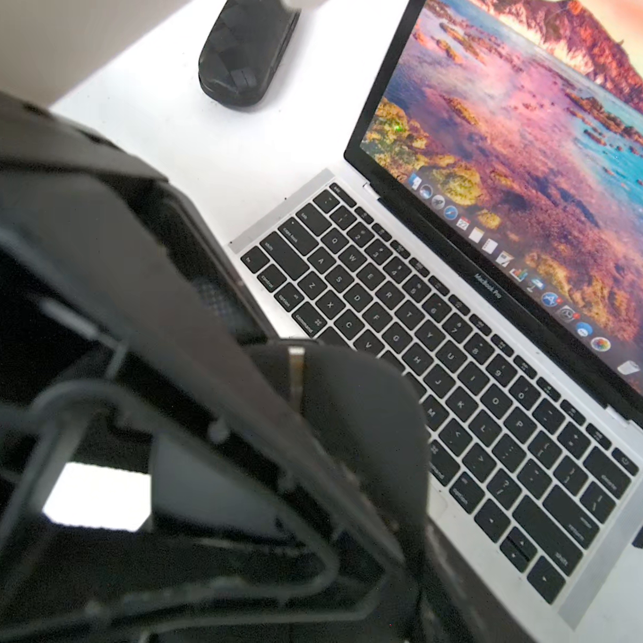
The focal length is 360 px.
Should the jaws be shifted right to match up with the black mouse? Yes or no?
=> no
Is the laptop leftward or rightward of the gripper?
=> right
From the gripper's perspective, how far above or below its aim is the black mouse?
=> up by 15.0 centimeters
